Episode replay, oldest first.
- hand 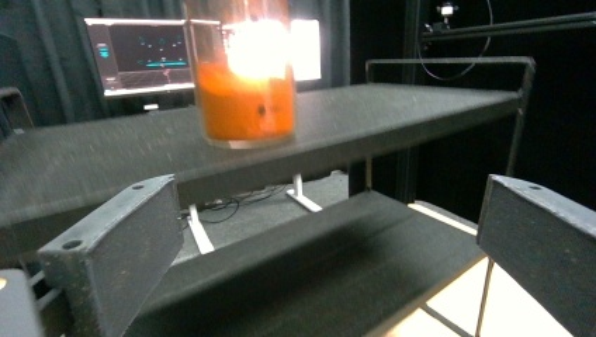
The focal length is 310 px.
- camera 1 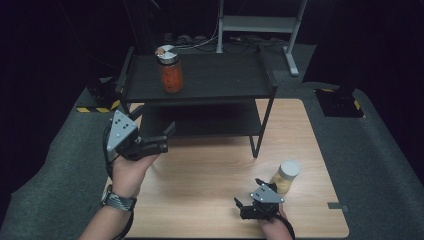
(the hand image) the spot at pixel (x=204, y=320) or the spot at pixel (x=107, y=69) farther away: the spot at pixel (x=107, y=69)
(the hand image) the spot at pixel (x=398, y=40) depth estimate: 1.4 m
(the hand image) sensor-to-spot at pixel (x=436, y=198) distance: 1.4 m
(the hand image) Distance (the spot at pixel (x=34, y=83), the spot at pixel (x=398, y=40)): 2.1 m
